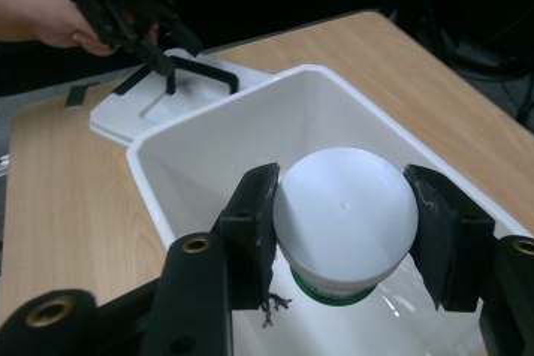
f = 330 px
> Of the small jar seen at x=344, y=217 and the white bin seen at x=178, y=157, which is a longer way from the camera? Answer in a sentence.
Checking the small jar seen at x=344, y=217 against the white bin seen at x=178, y=157, the farther from the camera turns out to be the white bin.
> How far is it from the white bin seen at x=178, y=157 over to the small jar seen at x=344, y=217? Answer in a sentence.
The segment joining the white bin seen at x=178, y=157 and the small jar seen at x=344, y=217 has a length of 22.0cm.
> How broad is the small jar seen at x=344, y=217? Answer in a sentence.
The physical width of the small jar seen at x=344, y=217 comes out to 4.0cm.
